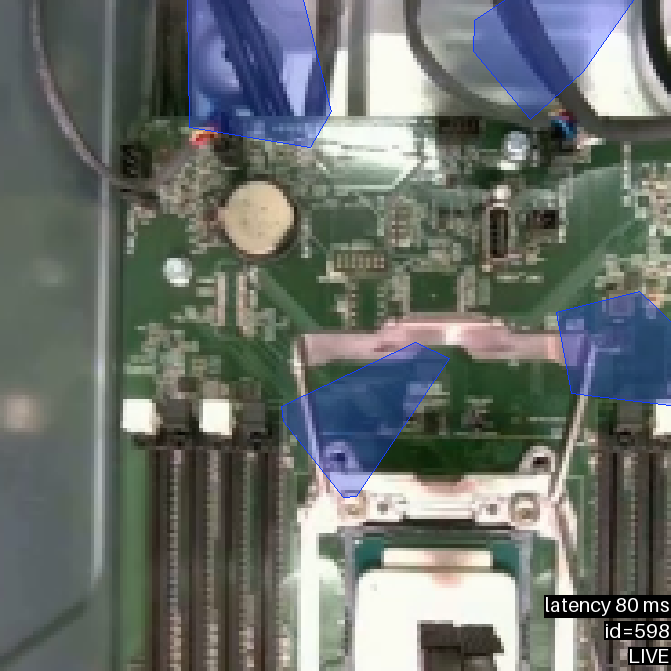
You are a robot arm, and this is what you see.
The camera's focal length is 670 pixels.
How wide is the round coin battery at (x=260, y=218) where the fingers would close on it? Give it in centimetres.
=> 2.0
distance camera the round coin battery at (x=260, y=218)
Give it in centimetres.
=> 18.1
